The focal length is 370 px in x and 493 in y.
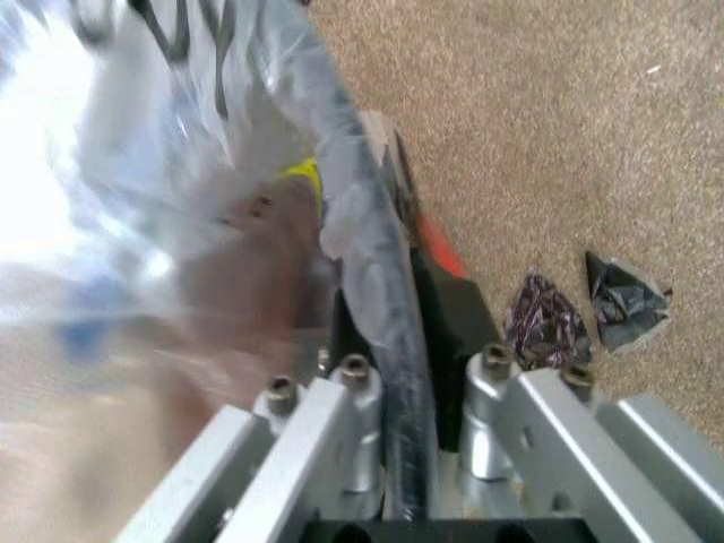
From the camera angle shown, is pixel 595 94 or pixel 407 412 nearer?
pixel 407 412

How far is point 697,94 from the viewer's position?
10.61 inches

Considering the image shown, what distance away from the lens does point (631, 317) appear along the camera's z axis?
0.925 ft

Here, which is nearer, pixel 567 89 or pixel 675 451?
pixel 675 451

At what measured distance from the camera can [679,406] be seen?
0.274 metres

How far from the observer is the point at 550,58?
0.305 metres

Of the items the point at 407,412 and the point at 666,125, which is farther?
the point at 666,125

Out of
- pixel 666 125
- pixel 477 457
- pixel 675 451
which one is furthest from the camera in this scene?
pixel 666 125

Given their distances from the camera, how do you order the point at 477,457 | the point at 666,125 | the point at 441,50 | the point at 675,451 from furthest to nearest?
the point at 441,50
the point at 666,125
the point at 477,457
the point at 675,451

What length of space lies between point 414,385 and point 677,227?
0.294 meters

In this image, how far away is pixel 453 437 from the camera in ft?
0.314

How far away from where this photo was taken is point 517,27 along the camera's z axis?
1.028ft

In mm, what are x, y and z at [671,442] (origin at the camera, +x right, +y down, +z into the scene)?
(57, 23, 67)

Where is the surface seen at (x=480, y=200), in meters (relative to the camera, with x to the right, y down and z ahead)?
(0.108, -0.049, 0.326)

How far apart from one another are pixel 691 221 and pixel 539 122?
12.3cm

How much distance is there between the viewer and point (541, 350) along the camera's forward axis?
12.14 inches

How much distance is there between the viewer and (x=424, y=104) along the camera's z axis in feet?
1.124

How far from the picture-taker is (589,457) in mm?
62

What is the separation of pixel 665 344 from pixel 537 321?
0.294ft

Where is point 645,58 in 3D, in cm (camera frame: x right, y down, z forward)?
(22.2, -12.5, 28.1)

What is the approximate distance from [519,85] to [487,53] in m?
0.036

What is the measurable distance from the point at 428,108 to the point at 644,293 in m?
0.210

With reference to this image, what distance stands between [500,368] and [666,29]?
31.6 centimetres
